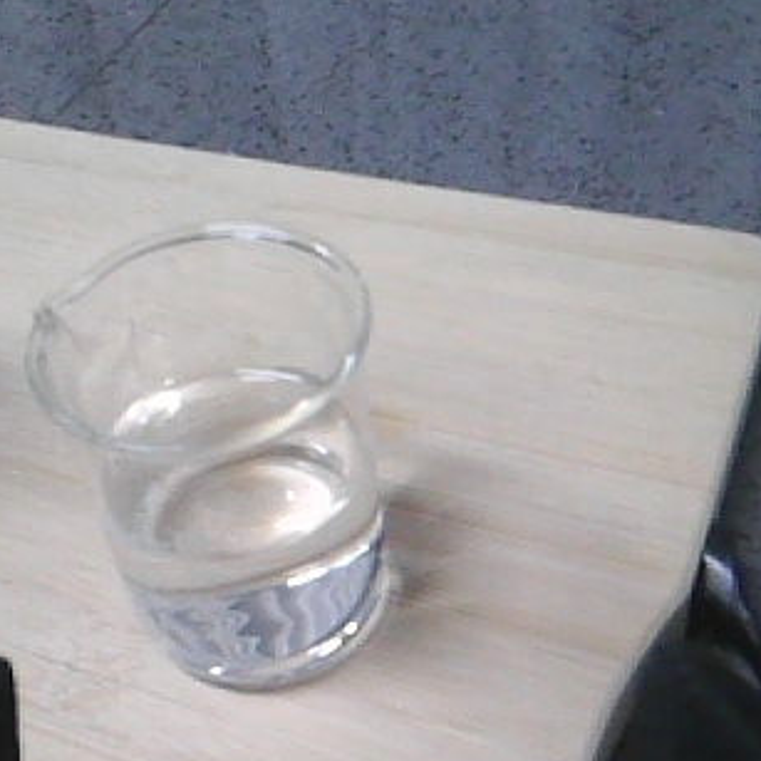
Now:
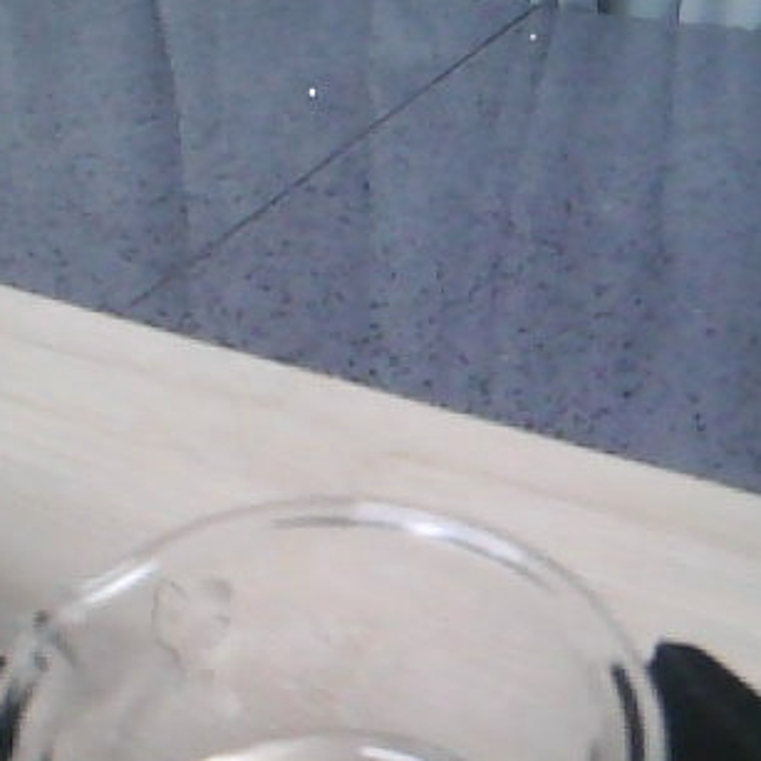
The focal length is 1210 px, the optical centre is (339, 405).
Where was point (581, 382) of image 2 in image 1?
[420, 133]
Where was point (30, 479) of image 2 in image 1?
[8, 257]
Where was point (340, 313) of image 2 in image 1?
[229, 100]
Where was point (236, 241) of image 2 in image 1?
[136, 47]
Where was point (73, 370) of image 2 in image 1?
[23, 173]
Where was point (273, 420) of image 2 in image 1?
[181, 192]
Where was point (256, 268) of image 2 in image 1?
[156, 69]
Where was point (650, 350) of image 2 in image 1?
[475, 100]
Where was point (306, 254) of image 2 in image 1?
[196, 51]
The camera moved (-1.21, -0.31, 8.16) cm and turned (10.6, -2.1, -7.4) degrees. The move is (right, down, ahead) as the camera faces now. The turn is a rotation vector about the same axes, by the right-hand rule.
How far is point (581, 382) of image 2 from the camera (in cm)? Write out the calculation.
Same point in image 1: (420, 133)
Lens distortion: small
With the camera's turn undone = (420, 133) rotated by (-10.6, 2.1, 7.4) degrees = (482, 375)
Shift in x = 482 - 581 = -99 px
Pixels from centre = 482 - 339 = 143 px
Depth = (focal length × move right - pixels from centre × move ahead) / shift = (1210 × (-1.21) - 143 × 8.16) / (-99) = (-1464.1 - 1166.88) / (-99) = -2630.98 / (-99) = 26.6 cm
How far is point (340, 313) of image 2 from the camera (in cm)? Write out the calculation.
Same point in image 1: (229, 100)
Lens distortion: small
With the camera's turn undone = (229, 100) rotated by (-10.6, 2.1, 7.4) degrees = (301, 321)
Shift in x = 301 - 340 = -39 px
Pixels from centre = 301 - 339 = -38 px
Depth = (focal length × move right - pixels from centre × move ahead) / shift = (1210 × (-1.21) - (-38) × 8.16) / (-39) = (-1464.1 - (-310.08)) / (-39) = -1154.02 / (-39) = 29.6 cm
